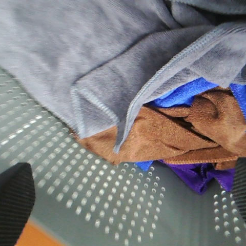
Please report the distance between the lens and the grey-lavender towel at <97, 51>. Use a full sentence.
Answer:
Measured from the camera, the grey-lavender towel at <97, 51> is 25.1 centimeters away.
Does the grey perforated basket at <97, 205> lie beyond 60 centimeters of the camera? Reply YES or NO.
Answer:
NO.
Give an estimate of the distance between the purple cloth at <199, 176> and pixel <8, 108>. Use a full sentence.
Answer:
The purple cloth at <199, 176> and pixel <8, 108> sit about 23.2 centimeters from each other.
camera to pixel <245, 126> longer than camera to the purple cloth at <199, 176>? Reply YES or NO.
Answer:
NO.
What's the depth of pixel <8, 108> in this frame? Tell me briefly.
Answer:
The scene depth at pixel <8, 108> is 27.8 centimeters.
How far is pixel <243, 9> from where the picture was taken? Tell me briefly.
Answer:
Pixel <243, 9> appears at a camera distance of 19.4 centimeters.
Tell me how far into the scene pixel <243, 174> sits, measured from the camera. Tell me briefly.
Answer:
Pixel <243, 174> sits 11.1 centimeters from the camera.
